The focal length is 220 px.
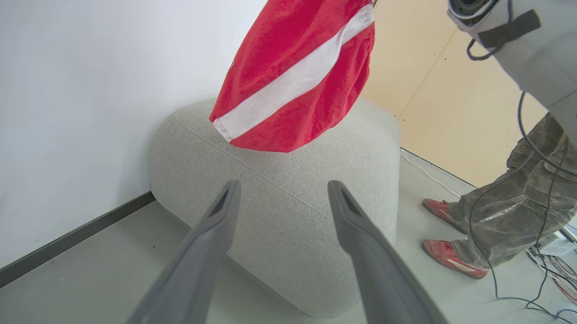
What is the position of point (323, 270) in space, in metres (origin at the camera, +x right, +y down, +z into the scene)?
(0.063, 0.185, 0.406)

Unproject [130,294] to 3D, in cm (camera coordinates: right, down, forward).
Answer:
(-35.4, 27.5, 46.8)

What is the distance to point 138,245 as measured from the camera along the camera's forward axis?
0.558m

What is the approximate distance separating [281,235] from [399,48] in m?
1.918

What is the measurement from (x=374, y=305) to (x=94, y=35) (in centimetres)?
49.5

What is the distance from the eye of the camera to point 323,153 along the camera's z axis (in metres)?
0.486

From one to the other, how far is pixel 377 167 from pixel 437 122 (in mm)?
1678

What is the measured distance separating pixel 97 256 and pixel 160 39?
1.697 feet

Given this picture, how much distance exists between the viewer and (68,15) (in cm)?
28.2

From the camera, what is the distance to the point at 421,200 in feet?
4.560

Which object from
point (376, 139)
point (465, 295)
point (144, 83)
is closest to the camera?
point (144, 83)

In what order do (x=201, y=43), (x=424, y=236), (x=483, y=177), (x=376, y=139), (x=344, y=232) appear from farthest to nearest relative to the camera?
(x=483, y=177) > (x=424, y=236) > (x=376, y=139) > (x=201, y=43) > (x=344, y=232)

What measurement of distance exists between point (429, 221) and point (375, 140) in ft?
2.767

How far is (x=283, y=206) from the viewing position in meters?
0.402

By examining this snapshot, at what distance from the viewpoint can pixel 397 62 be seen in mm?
1752

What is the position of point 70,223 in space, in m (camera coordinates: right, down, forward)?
(-0.501, 0.119, 0.473)

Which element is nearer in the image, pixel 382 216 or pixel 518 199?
pixel 382 216

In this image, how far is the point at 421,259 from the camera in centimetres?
94.5

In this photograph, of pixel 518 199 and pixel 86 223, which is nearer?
pixel 86 223

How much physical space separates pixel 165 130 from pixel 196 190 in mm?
146

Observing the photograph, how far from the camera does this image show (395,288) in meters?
0.063

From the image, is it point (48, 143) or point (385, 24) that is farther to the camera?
point (385, 24)

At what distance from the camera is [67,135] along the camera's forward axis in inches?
14.66
